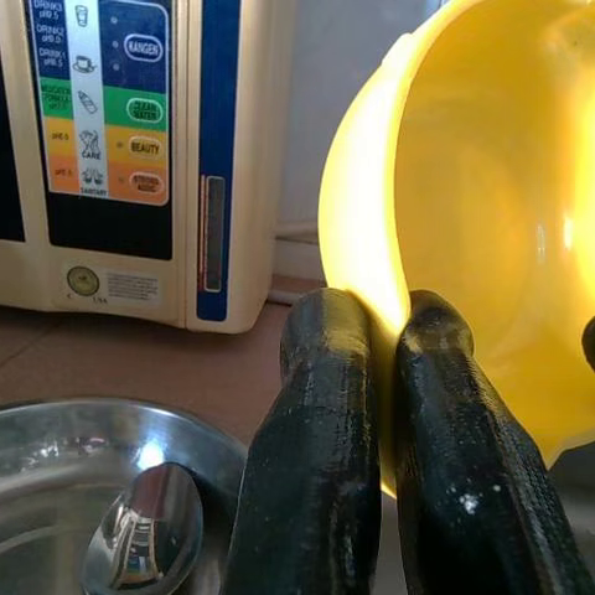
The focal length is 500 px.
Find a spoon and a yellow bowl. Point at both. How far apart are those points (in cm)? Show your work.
Spoon: pixel (145, 544), depth: about 17.7 cm
Yellow bowl: pixel (506, 170), depth: about 17.7 cm
Gap in the image plane: about 18.6 cm
Depth gap = 17.7 - 17.7 = 0.0 cm
Total distance = sqrt(gap in the image plane^2 + depth gap^2) = sqrt(18.6^2 + 0.0^2) = 18.6 cm
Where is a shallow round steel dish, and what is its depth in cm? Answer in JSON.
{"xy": [32, 474], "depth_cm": 19.8}
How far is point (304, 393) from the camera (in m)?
0.07
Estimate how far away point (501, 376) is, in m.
0.17
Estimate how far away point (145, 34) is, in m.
0.25
